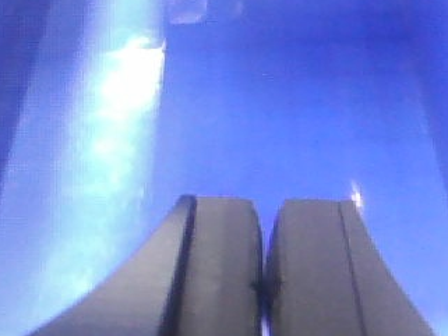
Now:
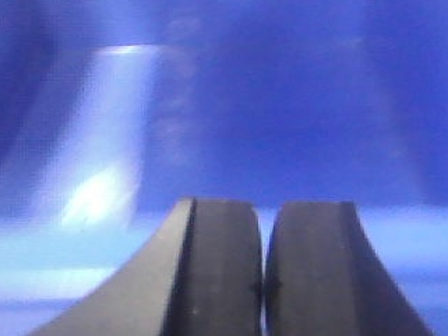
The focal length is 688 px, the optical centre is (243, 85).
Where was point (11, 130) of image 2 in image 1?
[32, 38]
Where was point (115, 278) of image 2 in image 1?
on the gripper
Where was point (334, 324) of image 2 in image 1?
on the gripper
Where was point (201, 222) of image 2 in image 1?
on the gripper
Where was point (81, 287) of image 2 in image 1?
out of view
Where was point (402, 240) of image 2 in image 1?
out of view
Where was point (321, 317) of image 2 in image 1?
on the gripper
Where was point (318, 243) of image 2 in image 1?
on the gripper
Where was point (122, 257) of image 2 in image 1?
out of view
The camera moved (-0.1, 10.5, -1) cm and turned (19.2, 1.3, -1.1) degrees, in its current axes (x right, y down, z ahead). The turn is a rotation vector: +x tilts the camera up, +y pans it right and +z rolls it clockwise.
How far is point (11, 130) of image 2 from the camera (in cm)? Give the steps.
In image 1: (32, 38)
Lens distortion: small
Without the rotation = (32, 38) rotated by (-19.2, -1.3, 1.1) degrees = (6, 269)
Disparity in y = 269 − 130 = 139 px
Pixels from centre = 269 − 85 = 184 px
Depth = (focal length × move down − pixels from centre × move ahead) ÷ disparity = (688 × 10.5 − 184 × (-1)) ÷ 139 = (7224 − (-184)) ÷ 139 = 7408 ÷ 139 = 53.3 cm
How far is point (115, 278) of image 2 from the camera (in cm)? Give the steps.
In image 1: it moves with the camera, so can't triangulate
Depth by eye ≈ 9.1 cm
